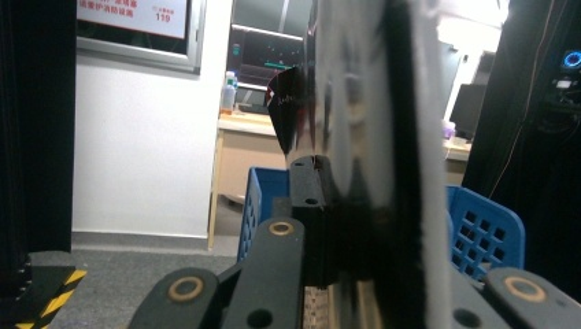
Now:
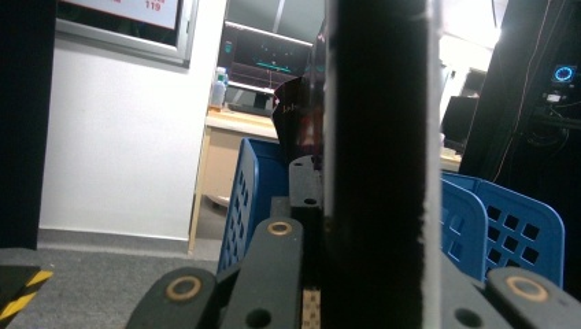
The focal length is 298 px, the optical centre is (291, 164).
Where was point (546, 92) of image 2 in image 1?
[555, 78]
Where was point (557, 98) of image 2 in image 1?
[567, 84]
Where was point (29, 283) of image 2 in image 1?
[67, 281]
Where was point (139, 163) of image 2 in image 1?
[158, 167]
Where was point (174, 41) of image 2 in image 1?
[185, 50]
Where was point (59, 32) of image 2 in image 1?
[78, 48]
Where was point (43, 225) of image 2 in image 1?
[75, 228]
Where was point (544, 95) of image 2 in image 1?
[554, 81]
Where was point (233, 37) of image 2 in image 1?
[241, 40]
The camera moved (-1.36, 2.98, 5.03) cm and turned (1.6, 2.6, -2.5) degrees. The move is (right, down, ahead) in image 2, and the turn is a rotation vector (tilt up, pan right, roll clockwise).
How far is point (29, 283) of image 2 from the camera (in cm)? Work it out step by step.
Match in image 1: (67, 281)
Lens distortion: small
Corrected for the turn = (67, 281) rotated by (-1.6, -2.6, 2.5) degrees = (37, 285)
Disparity in x = 37 - 29 = 8 px, too small to triangulate
Depth ≈ 113.4 cm
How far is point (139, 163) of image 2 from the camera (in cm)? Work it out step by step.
Match in image 1: (158, 167)
Lens distortion: small
Corrected for the turn = (158, 167) rotated by (-1.6, -2.6, 2.5) degrees = (141, 169)
Disparity in y = 169 - 163 = 6 px, too small to triangulate
Depth ≈ 135.9 cm
